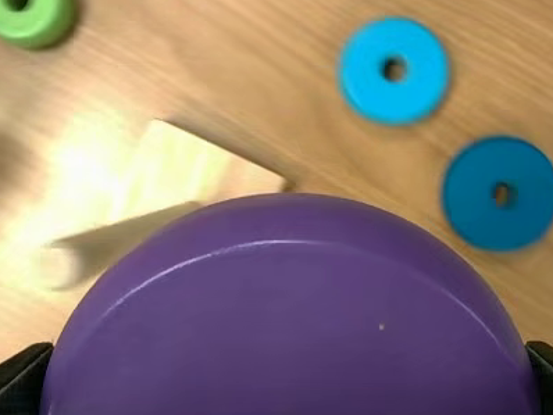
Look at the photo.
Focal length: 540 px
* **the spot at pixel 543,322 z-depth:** 13 in
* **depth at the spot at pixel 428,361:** 3 in
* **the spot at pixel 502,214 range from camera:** 12 in
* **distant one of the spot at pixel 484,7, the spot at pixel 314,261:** the spot at pixel 484,7
